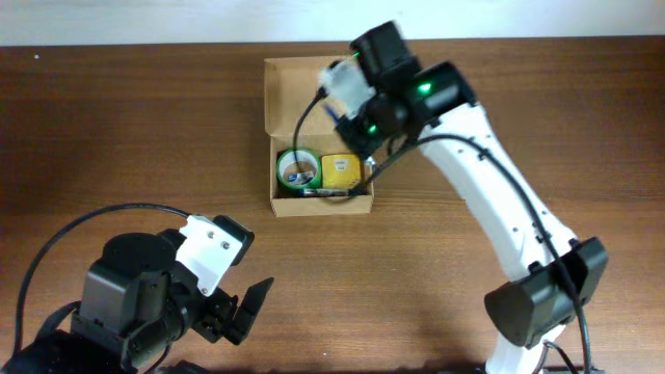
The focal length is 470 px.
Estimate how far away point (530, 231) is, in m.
0.452
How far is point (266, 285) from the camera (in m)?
0.548
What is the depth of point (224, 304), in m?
0.488
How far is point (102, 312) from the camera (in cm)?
37.4
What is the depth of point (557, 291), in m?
0.433
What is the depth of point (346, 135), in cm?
65.9
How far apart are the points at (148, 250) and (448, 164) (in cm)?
30.8
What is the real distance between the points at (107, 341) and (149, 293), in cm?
4.9
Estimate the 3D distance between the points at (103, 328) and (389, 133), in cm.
40.0
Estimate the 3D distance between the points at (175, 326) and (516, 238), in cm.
33.7
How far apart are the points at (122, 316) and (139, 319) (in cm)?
2.8
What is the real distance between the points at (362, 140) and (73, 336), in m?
0.420
